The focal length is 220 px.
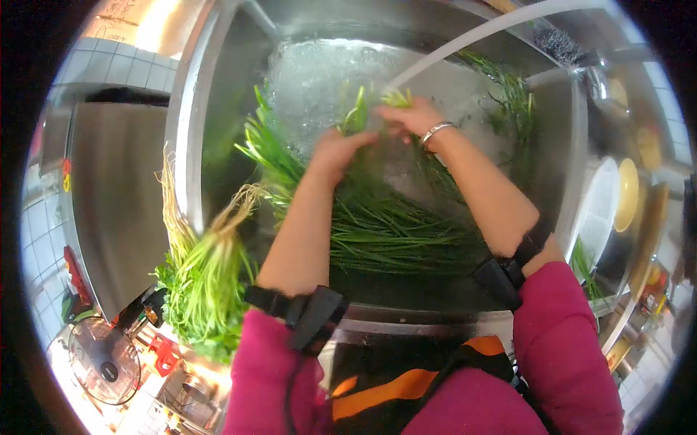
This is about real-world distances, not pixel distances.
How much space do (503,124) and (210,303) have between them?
546 mm

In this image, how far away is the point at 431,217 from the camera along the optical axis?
34.2 cm

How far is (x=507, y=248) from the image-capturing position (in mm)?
218

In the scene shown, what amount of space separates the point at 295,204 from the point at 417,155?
0.205 m

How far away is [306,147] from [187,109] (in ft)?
0.632

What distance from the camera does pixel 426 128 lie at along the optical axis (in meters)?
0.261

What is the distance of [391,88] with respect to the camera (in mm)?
284

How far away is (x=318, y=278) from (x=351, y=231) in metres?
0.109

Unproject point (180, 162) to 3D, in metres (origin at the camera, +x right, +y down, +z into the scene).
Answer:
(-0.241, -0.089, 0.212)

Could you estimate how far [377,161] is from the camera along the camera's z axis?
1.085 ft

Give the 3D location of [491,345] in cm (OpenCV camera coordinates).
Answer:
(16.7, 14.9, 22.3)

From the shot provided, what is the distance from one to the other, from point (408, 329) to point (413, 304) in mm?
46

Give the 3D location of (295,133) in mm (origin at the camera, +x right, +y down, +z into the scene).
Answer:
(-102, -148, 309)

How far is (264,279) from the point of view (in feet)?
0.746

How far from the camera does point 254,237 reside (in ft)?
1.292

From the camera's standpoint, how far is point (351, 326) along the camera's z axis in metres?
0.283

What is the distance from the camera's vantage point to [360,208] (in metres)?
0.333
